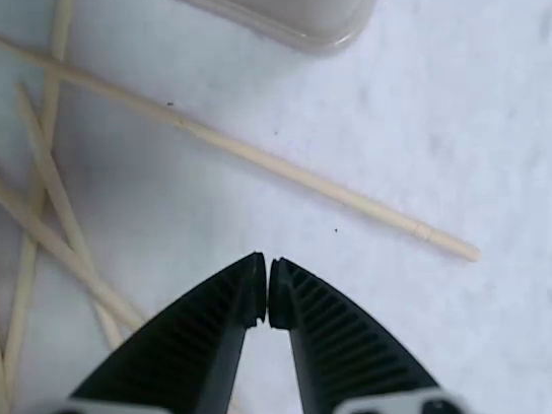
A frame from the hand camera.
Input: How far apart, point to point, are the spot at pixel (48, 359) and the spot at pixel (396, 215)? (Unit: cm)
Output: 14.4
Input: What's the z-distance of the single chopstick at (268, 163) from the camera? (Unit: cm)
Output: 17.0
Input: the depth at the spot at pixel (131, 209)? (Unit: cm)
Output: 17.6
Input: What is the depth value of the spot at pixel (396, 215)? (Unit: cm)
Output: 16.7
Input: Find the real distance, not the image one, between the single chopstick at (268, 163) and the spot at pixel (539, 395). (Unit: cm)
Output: 13.2
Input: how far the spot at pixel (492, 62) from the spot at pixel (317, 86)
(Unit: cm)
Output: 6.3
